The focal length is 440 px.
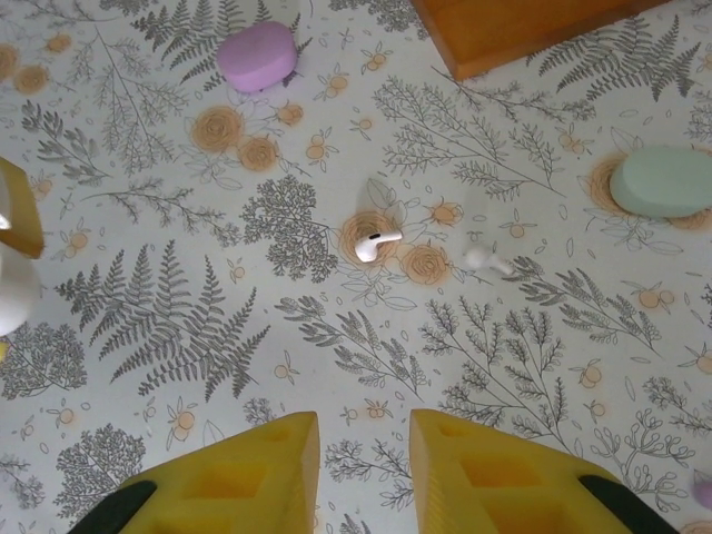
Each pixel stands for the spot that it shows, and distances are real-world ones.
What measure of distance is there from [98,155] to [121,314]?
131 millimetres

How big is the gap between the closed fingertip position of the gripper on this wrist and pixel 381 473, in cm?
18.3

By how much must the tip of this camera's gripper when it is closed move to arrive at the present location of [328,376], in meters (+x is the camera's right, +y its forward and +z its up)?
(-0.020, 0.179, -0.033)

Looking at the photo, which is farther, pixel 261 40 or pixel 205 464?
pixel 261 40

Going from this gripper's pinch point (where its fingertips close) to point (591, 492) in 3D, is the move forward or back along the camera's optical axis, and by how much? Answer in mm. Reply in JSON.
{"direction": "back", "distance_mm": 34}

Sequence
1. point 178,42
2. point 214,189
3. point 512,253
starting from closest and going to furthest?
point 512,253 → point 214,189 → point 178,42

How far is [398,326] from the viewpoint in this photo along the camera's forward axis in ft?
0.910

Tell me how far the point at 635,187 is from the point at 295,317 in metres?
0.227

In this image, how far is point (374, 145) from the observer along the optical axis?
0.314 metres

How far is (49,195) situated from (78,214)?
0.032 m

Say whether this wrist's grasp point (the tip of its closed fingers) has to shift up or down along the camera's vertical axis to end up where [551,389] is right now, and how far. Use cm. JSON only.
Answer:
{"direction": "down", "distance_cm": 3.8}

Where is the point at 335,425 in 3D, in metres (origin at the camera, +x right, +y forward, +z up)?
(-0.015, 0.264, -0.097)

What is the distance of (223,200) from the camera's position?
0.313m

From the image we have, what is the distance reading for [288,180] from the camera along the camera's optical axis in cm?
31.3

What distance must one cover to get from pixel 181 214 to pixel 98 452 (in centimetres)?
16.5

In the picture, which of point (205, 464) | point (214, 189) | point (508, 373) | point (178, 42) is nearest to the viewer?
point (205, 464)

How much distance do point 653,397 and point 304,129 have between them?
0.288 meters

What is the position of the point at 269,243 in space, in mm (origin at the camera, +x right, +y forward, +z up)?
(-62, 301, 16)

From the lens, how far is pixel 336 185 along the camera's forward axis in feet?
1.012

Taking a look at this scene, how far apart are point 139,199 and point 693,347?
0.381 metres

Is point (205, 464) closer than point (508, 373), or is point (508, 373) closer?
point (205, 464)

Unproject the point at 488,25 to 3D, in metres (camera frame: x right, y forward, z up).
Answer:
(0.095, 0.315, 0.177)

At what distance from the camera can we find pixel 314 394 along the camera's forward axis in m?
0.270

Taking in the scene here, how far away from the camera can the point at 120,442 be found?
27.3 cm

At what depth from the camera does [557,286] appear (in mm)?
275

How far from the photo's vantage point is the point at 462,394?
0.263 metres

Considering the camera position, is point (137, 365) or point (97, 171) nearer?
point (137, 365)
